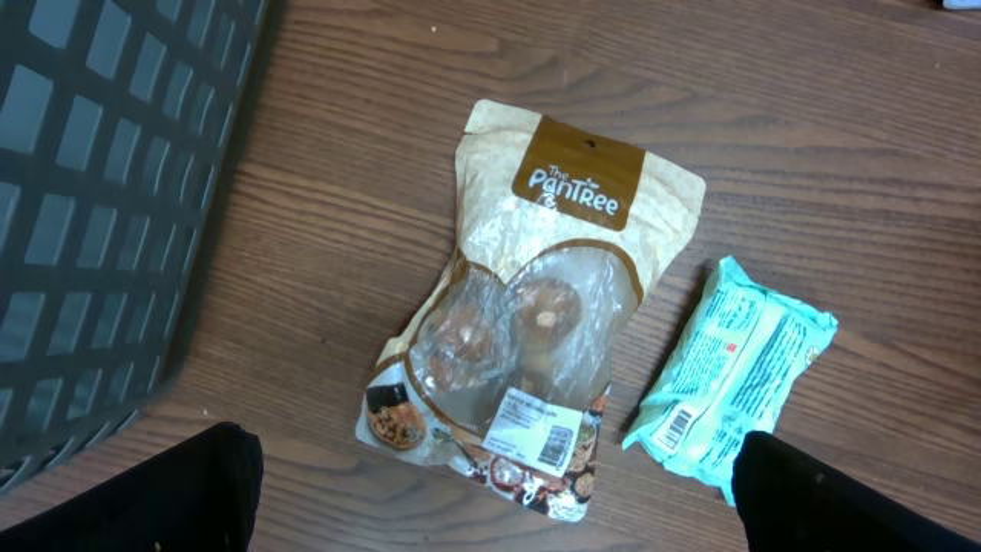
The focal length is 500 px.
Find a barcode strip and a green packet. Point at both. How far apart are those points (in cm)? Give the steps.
Barcode strip: at (560, 436), depth ≈ 27.6 cm
Green packet: at (757, 335), depth ≈ 28.3 cm
Offset across the image ≈ 12.7 cm
Depth offset = 28.3 - 27.6 = 0.7 cm
Distance = sqrt(offset across the image^2 + depth offset^2) = sqrt(12.7^2 + 0.7^2) = 12.7 cm
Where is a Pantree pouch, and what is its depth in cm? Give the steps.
Pixel: (485, 400)
Edge pixels: (466, 475), (596, 135)
Span in the image = sqrt((596 - 466)^2 + (475 - 135)^2) = 364 px
Real span ≈ 21.8 cm
Distance = focal length * real span / span in the image = 500 * 21.8 / 364 = 29.9 cm
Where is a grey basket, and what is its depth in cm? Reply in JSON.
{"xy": [131, 77], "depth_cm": 19.3}
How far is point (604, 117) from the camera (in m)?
0.320
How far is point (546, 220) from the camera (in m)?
0.284
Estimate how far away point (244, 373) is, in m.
0.316
